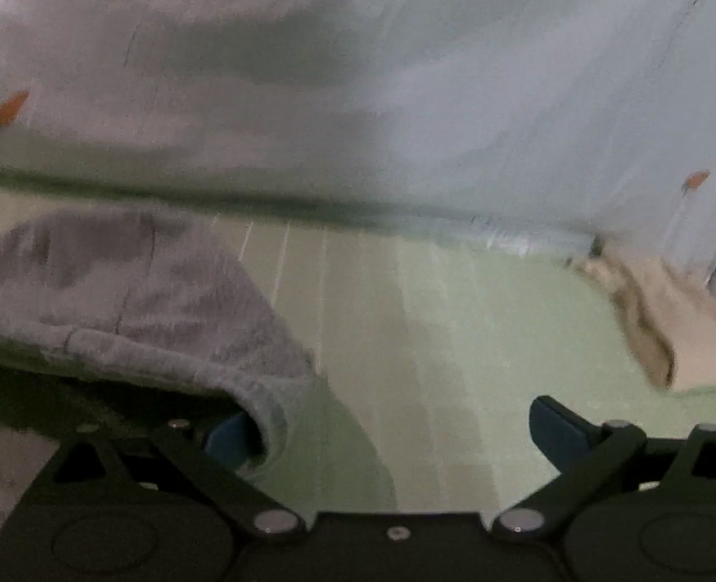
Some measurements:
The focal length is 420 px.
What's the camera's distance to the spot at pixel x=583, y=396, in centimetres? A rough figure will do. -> Somewhere near 30cm.
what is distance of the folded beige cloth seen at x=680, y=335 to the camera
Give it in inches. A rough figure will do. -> Depth: 13in.
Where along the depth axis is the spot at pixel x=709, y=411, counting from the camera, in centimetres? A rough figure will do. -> Approximately 30cm.
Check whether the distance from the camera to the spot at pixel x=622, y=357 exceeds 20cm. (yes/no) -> Yes
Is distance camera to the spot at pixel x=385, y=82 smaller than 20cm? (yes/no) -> No
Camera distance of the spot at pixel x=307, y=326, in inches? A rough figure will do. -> It's about 12in away.
